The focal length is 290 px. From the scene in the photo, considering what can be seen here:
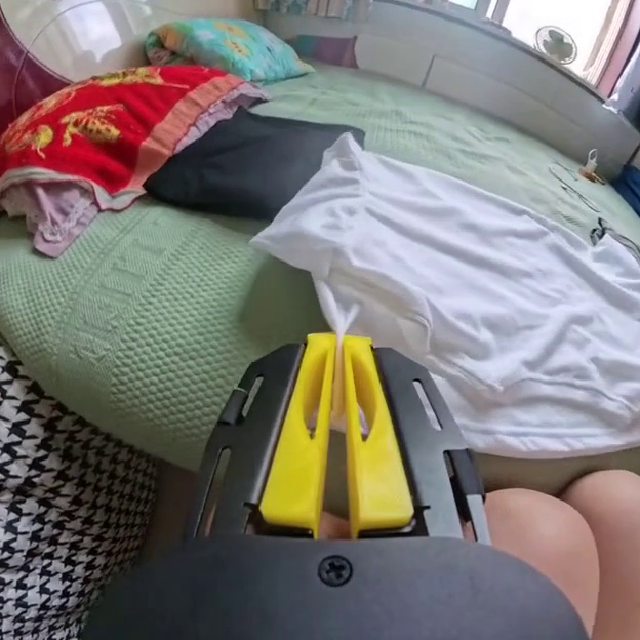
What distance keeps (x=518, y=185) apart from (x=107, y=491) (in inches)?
36.74

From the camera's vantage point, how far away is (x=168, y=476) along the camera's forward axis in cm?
52.5

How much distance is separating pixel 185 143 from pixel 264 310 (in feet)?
1.290

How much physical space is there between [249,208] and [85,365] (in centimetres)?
22.9

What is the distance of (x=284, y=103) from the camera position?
0.617 meters

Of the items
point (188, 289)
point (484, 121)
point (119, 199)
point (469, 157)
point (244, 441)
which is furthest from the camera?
point (484, 121)

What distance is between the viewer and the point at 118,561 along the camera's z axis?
1.011 ft

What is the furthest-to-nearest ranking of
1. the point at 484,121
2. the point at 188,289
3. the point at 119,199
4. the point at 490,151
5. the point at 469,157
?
the point at 484,121
the point at 490,151
the point at 469,157
the point at 119,199
the point at 188,289

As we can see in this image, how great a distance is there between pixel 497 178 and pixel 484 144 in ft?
1.026

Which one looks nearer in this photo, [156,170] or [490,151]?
[156,170]

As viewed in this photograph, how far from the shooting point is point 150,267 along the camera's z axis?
258 millimetres

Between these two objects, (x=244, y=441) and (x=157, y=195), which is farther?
(x=157, y=195)

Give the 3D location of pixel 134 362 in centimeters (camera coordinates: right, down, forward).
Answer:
(-15.5, 3.1, 21.1)

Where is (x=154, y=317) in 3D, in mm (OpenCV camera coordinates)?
(-145, -5, 230)

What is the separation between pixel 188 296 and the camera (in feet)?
0.809

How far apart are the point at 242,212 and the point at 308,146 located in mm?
199

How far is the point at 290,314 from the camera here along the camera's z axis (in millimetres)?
249

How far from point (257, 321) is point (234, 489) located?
0.612ft

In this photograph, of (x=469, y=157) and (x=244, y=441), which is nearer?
(x=244, y=441)

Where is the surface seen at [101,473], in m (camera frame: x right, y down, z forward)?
(-0.323, 0.208, 0.307)

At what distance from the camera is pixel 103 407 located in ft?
0.678

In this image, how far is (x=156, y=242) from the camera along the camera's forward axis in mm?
279

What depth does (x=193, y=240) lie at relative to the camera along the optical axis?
289mm
